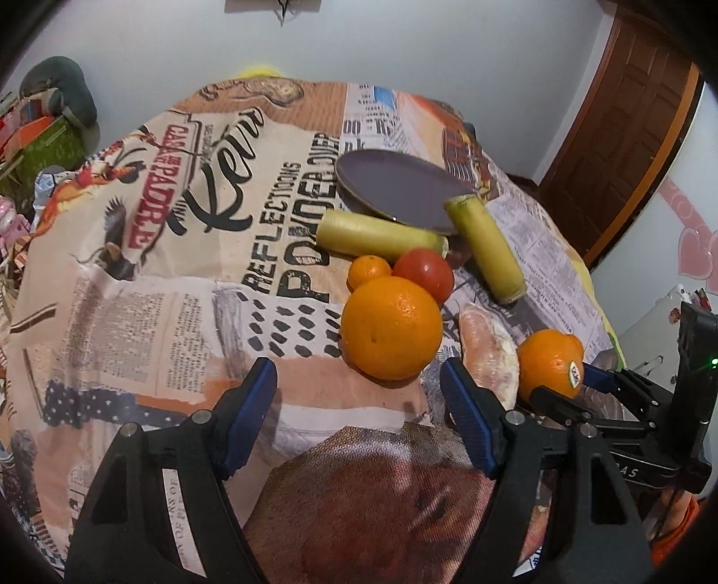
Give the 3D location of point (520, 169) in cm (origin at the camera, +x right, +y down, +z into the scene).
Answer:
(128.4, -96.0, 177.7)

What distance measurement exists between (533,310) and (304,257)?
23.8 centimetres

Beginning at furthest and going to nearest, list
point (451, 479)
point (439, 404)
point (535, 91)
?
point (535, 91) > point (439, 404) > point (451, 479)

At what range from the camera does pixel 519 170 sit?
1.783 meters

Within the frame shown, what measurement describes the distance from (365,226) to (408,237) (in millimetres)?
37

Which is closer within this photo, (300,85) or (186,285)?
(186,285)

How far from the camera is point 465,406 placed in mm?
82

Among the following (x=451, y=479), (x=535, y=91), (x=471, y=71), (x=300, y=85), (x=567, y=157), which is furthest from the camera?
(x=567, y=157)

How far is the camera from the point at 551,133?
1491mm

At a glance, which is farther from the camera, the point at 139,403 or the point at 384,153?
the point at 384,153

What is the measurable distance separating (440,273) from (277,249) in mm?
134

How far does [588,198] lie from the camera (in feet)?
4.610

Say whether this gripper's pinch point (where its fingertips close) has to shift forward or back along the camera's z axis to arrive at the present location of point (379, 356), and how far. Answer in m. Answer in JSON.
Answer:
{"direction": "forward", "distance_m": 0.019}

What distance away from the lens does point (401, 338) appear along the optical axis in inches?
5.69

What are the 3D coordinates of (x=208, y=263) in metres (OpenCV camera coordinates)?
(-0.123, -0.022, 0.201)

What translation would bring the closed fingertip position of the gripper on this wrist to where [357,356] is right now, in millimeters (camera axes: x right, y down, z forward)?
(-1, 5, 28)

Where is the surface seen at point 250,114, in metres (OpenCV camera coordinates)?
(-0.163, -0.262, 0.329)

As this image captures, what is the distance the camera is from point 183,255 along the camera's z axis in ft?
0.646

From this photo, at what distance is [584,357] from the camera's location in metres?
0.226

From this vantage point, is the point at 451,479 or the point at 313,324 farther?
the point at 313,324

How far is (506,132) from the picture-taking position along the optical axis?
146.1 cm

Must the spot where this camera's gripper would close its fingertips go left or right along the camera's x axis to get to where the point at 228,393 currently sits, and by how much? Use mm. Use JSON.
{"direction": "left", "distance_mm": 46}

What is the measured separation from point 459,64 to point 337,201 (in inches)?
57.19

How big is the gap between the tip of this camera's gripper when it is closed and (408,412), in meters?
0.056

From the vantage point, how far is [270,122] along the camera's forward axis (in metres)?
0.367

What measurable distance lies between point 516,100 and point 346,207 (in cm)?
180.6

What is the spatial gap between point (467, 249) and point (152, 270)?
28.8 centimetres
